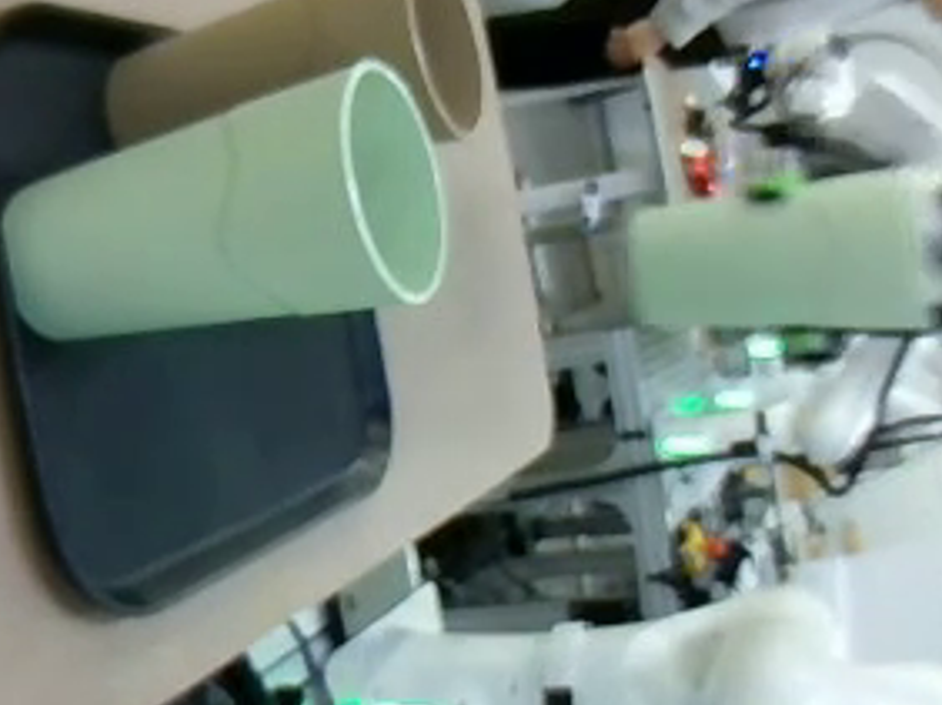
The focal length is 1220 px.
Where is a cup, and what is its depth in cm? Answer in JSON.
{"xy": [295, 202], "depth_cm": 39.2}
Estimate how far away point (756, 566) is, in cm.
265.5
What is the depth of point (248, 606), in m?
0.601
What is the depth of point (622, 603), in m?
2.529
